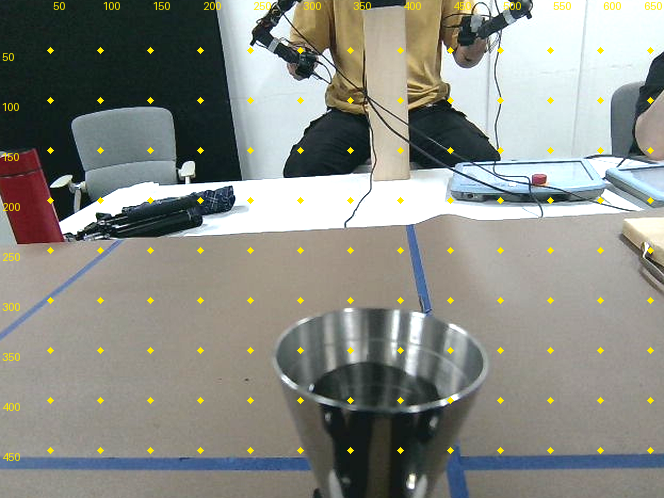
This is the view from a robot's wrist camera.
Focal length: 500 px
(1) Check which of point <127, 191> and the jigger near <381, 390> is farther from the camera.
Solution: point <127, 191>
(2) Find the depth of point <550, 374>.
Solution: 35.4 centimetres
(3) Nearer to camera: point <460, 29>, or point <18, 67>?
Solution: point <460, 29>
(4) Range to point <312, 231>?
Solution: 66.3 centimetres
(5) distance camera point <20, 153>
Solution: 70.6 centimetres
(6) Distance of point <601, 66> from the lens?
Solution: 230.7 centimetres
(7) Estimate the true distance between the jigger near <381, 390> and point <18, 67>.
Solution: 263.6 centimetres
